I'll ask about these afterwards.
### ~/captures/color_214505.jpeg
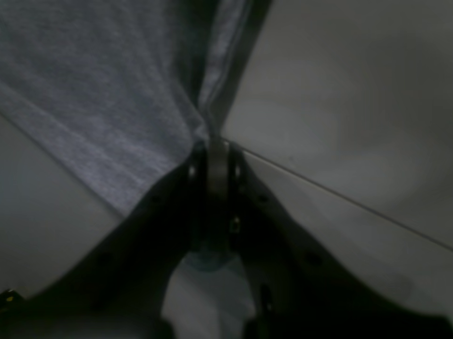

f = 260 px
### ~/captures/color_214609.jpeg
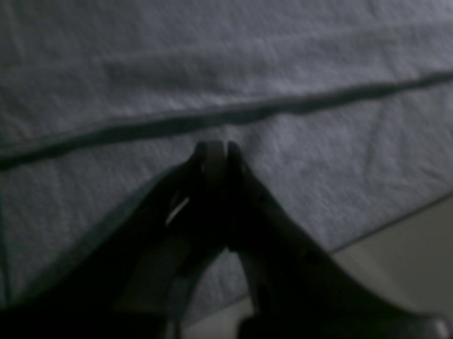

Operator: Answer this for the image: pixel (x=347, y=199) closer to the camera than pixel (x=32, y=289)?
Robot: No.
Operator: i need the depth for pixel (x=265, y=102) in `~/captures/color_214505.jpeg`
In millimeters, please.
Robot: 102
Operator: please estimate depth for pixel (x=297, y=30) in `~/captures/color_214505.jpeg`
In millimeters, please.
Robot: 91
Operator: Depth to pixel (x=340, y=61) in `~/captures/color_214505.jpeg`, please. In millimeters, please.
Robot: 89
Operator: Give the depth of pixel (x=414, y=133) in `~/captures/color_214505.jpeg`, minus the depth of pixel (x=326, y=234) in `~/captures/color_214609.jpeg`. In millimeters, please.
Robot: -56
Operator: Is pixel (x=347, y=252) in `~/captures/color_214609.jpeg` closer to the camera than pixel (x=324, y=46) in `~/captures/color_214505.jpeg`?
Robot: No.
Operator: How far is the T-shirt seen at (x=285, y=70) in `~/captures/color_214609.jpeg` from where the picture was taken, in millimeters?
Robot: 151
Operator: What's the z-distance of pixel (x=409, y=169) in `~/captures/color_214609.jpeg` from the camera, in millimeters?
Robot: 164
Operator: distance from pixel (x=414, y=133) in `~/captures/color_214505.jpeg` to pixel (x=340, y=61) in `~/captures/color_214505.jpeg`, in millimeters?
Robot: 34
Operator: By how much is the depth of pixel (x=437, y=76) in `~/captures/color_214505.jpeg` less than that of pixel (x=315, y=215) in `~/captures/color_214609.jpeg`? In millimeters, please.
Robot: 64
